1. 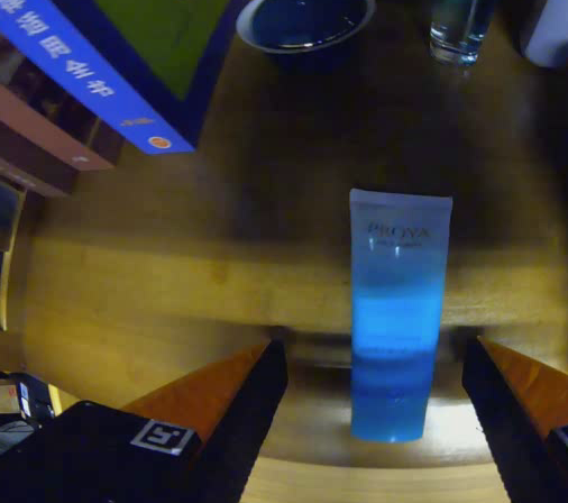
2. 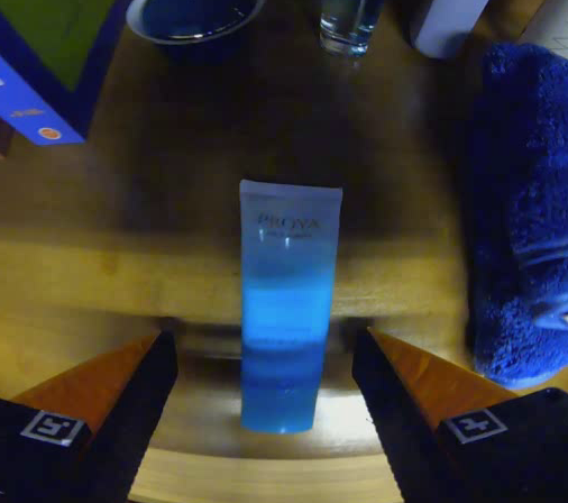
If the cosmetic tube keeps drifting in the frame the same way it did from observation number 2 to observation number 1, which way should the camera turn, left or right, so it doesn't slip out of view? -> Right.
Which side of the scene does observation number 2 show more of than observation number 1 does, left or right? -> Right.
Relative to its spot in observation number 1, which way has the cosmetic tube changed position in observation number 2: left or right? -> Left.
